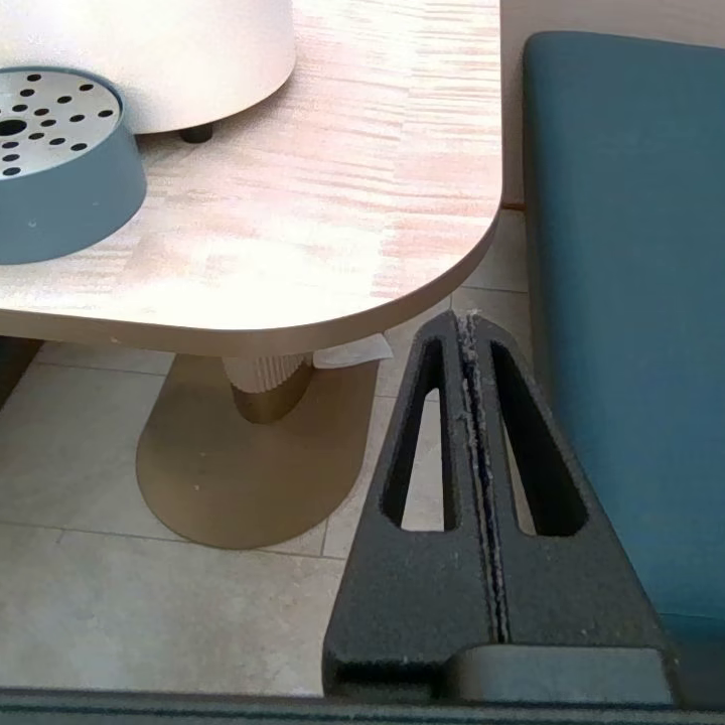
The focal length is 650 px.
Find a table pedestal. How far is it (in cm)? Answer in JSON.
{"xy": [253, 439], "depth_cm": 111.0}
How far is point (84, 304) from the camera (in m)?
0.319
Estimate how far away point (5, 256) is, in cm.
32.3
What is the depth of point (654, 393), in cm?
65.8
